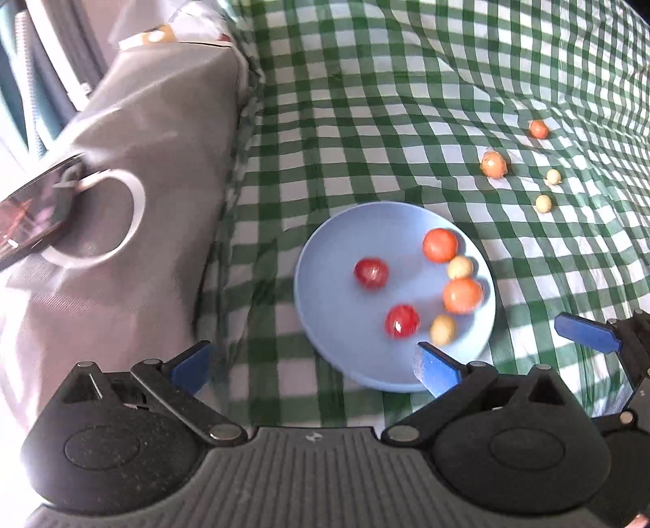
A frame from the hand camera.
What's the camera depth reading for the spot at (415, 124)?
42.4 centimeters

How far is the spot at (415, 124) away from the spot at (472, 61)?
24.0 centimeters

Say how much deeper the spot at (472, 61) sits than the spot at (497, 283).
14.4 centimeters

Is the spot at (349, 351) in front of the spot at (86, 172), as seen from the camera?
no

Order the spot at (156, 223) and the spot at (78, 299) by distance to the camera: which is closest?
the spot at (78, 299)

